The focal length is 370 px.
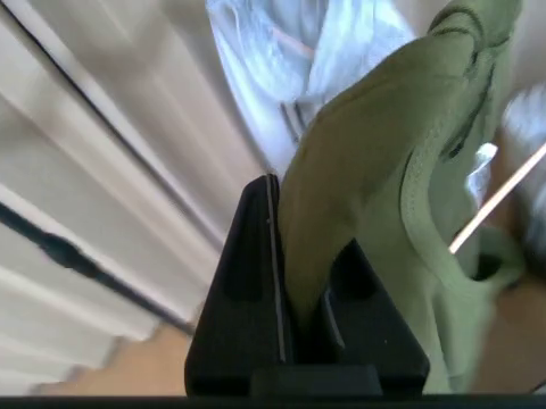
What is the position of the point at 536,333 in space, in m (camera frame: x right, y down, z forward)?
(0.646, 0.318, 0.935)

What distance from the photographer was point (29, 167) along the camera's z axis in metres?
0.671

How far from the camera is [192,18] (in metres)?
0.604

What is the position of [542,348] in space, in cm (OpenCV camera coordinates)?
(64.5, 34.7, 91.5)

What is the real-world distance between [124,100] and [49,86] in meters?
0.119

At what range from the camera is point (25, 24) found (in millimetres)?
500

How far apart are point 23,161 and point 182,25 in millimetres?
387

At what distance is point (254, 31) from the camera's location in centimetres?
44.0

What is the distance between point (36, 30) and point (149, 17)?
0.542 feet

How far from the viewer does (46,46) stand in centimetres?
53.1

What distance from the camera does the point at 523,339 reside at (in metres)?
0.934

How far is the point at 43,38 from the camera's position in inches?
20.47

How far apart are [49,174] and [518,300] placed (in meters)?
1.154

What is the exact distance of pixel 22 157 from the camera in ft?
2.151

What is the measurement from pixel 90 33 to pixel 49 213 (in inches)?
15.00

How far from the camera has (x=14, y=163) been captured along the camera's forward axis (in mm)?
649

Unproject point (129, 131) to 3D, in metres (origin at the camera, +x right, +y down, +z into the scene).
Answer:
(-0.275, -0.140, 0.687)
